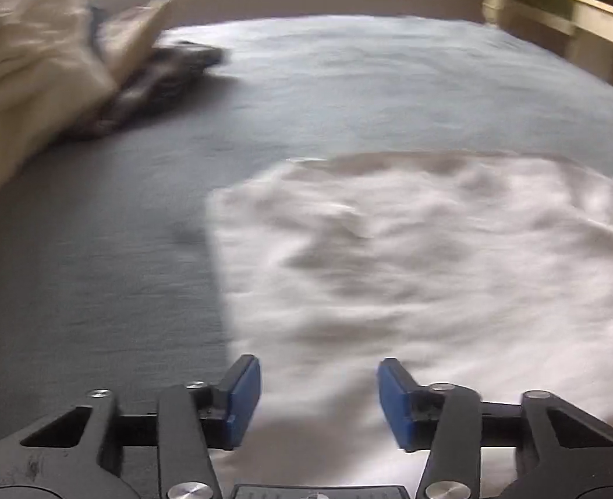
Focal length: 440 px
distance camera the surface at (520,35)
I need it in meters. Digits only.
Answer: 1.575
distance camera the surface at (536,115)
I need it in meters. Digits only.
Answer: 0.510
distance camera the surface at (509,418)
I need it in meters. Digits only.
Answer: 0.082
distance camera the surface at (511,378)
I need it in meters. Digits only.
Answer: 0.204
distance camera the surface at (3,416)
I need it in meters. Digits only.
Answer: 0.187
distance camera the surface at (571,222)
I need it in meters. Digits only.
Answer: 0.299
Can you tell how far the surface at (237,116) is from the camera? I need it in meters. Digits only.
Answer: 0.467
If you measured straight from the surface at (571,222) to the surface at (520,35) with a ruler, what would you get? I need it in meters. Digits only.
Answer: 1.717
